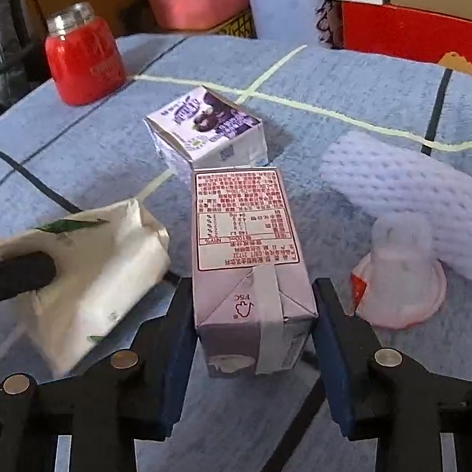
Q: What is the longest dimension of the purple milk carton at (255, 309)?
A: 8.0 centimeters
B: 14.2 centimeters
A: A
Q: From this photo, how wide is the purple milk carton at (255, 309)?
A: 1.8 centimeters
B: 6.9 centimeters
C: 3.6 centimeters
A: C
